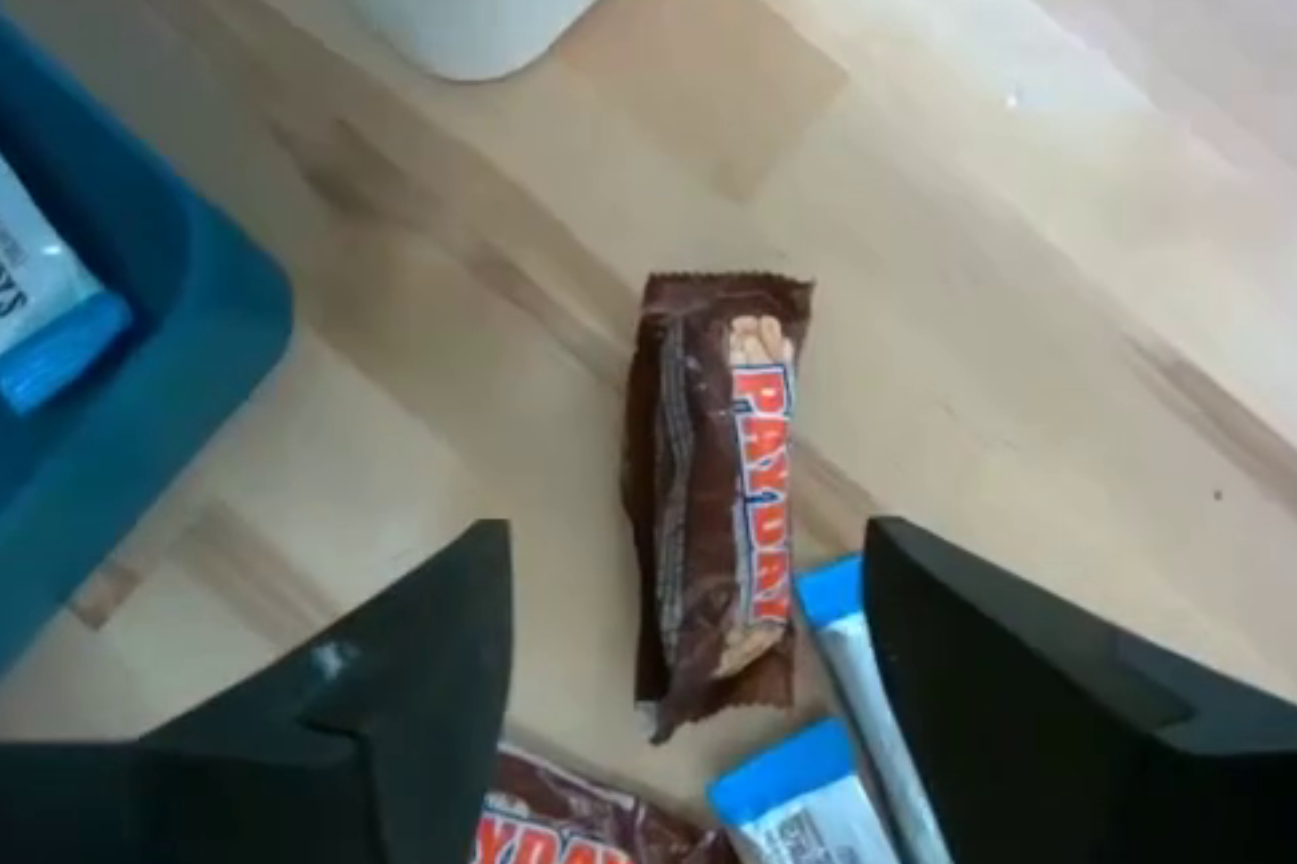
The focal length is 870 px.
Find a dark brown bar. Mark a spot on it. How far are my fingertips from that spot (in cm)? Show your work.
Where the fingertips would meet: at (715, 571), depth ≈ 10.9 cm
Dark brown bar: at (712, 488), depth ≈ 18.3 cm
Forward = object depth − fingertip depth = 18.3 − 10.9 = 7.4 cm
Right of the fingertips ≈ 0.6 cm
Down from the fingertips ≈ -0.5 cm
Distance = √(forward² + right² + down²) = √(7.4² + 0.6² + (-0.5)²) = 7.4 cm
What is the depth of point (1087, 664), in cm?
6.8
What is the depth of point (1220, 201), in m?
0.208
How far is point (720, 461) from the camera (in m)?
0.182
